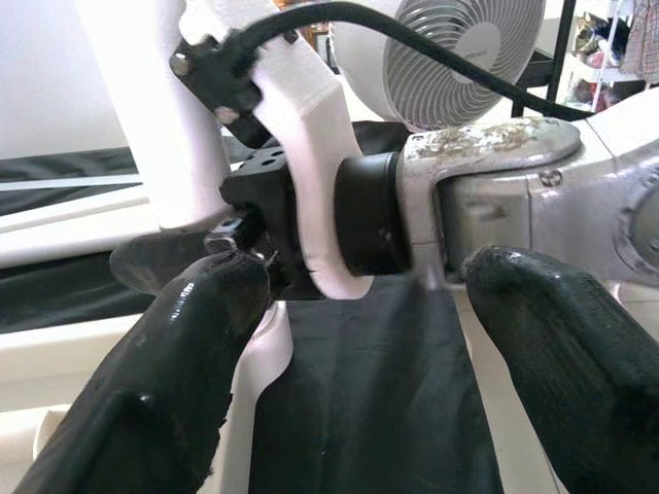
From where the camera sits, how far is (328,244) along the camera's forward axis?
14.1 cm

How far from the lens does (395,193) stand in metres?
0.135

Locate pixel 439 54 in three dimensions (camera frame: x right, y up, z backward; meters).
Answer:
(0.036, 0.065, -0.141)

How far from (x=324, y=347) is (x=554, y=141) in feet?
0.583

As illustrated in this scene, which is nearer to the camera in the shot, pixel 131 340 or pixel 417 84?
pixel 131 340

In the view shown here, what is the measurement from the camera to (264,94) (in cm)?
12.2

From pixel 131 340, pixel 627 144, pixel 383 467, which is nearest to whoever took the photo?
pixel 131 340

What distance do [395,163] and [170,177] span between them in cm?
9.8

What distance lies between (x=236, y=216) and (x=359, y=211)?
4.1 centimetres

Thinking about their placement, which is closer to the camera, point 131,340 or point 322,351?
point 131,340

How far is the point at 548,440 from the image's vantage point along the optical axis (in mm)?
73

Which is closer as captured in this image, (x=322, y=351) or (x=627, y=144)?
(x=627, y=144)

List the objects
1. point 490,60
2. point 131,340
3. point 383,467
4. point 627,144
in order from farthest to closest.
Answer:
1. point 490,60
2. point 383,467
3. point 627,144
4. point 131,340

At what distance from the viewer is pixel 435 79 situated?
0.492 metres

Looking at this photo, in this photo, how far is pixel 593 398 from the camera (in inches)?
2.38

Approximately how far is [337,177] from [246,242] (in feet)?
0.120

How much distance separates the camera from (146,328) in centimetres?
6.5

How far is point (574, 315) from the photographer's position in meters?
0.065

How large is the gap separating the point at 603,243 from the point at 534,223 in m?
0.021

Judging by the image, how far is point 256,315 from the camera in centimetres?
9.8

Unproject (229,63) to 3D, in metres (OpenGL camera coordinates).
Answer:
(-0.029, 0.051, -0.117)

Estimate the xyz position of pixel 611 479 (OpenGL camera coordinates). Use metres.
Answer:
(0.040, -0.034, -0.061)
